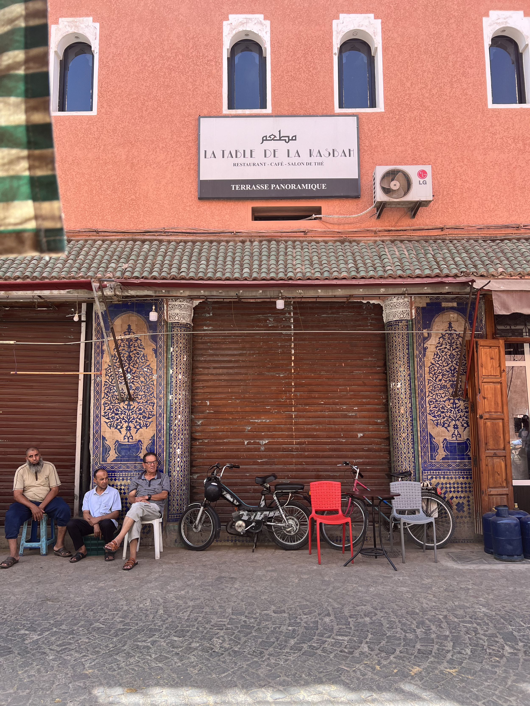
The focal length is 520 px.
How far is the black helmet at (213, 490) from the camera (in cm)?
761.7
